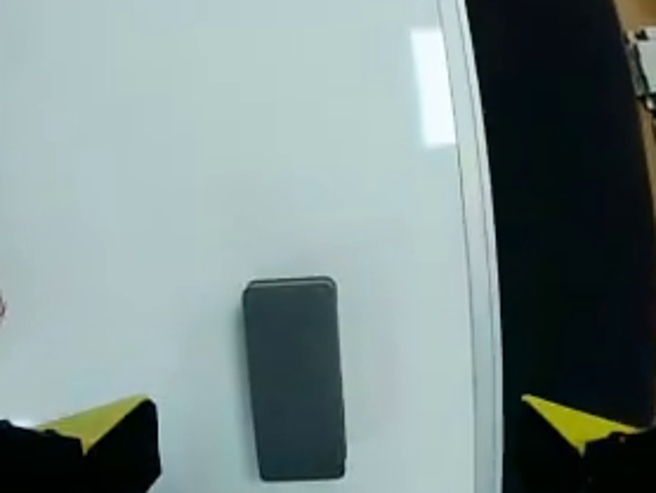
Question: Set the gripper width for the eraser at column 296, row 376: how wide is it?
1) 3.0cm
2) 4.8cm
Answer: 2

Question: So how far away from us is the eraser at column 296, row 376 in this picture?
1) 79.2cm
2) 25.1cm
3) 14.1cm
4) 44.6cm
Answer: 2

